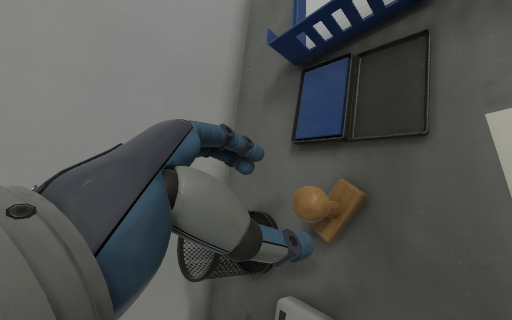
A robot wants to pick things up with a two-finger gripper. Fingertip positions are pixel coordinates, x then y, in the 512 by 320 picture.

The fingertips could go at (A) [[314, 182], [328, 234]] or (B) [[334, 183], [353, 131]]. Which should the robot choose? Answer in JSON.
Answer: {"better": "A", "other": "misses"}

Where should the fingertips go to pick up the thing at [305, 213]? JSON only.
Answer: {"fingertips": [[315, 235], [326, 179]]}

